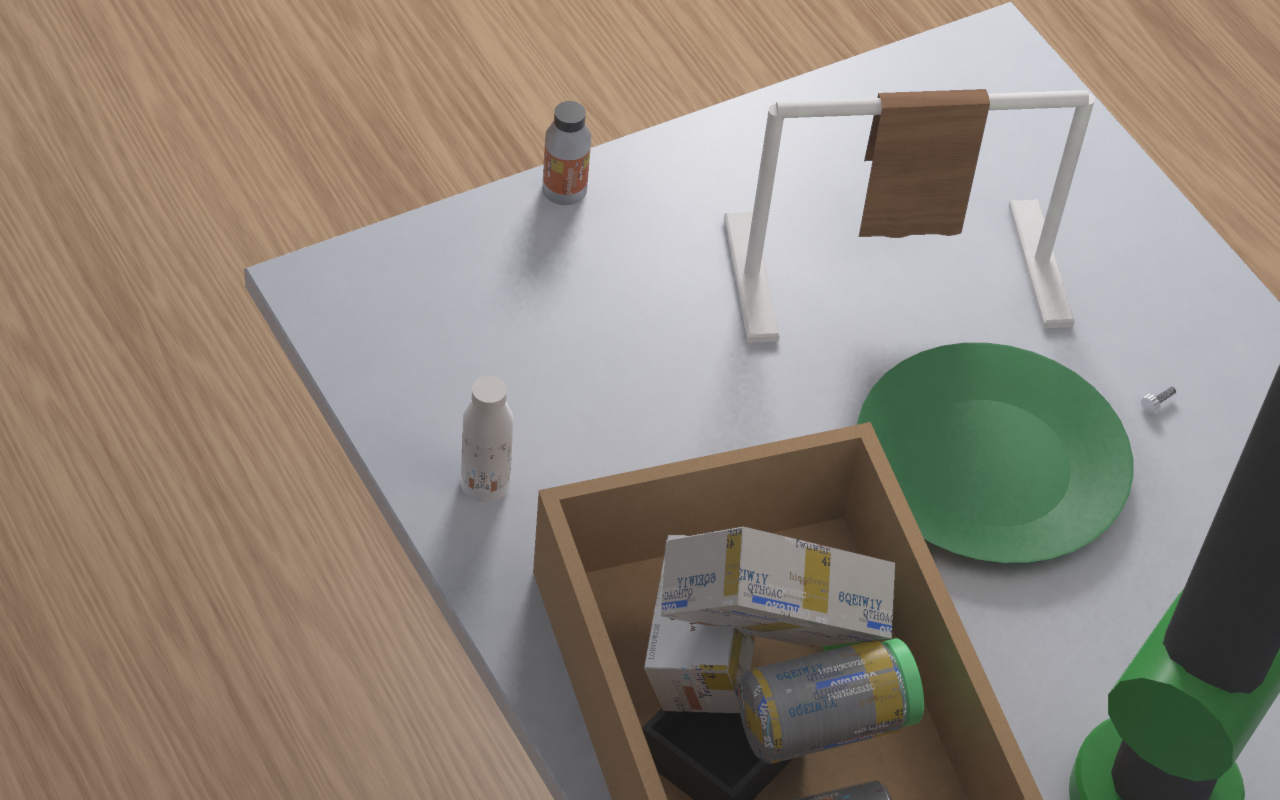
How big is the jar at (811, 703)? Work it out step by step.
Real span ≈ 14.7 cm
Edge pixels: (742, 720), (919, 677)
Span in pixels = √((919 - 742)² + (720 - 677)²) = 182 px
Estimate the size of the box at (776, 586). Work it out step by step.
Real span ≈ 19.0 cm
Edge pixels: (664, 563), (892, 611)
Span in pixels = √((892 - 664)² + (611 - 563)²) = 233 px
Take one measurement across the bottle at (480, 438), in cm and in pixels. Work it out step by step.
Real span ≈ 4.3 cm
Edge pixels: (462, 438), (511, 439)
Span in pixels = √((511 - 462)² + (439 - 438)²) = 49 px
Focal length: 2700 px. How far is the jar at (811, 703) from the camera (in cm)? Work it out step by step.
Distance = focal length × real span / span in pixels = 2700 × 14.7 / 182 = 218.1 cm
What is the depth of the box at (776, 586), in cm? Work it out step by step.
Distance = focal length × real span / span in pixels = 2700 × 19.0 / 233 = 220.2 cm
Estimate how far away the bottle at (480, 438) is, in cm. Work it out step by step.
Distance = focal length × real span / span in pixels = 2700 × 4.3 / 49 = 236.9 cm
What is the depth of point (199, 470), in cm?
326.8
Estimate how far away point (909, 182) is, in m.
2.499
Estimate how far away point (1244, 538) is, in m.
1.923
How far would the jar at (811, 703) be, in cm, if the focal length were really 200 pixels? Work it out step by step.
Distance = focal length × real span / span in pixels = 200 × 14.7 / 182 = 16.2 cm
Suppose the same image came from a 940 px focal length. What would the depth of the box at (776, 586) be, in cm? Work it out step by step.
Distance = focal length × real span / span in pixels = 940 × 19.0 / 233 = 76.7 cm
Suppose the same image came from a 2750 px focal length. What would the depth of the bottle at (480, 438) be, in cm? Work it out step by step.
Distance = focal length × real span / span in pixels = 2750 × 4.3 / 49 = 241.3 cm
